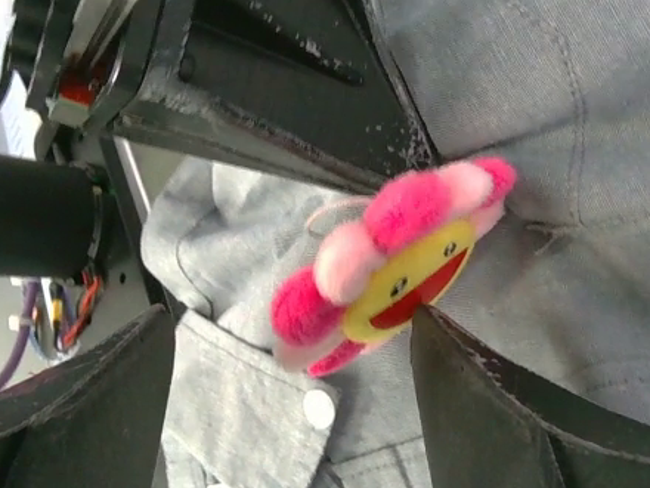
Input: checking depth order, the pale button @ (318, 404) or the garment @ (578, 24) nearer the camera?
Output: garment
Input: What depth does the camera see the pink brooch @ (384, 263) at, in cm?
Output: 13.0
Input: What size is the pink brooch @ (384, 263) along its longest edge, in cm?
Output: 7.5
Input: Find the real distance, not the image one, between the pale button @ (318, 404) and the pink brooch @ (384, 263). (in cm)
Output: 7.8
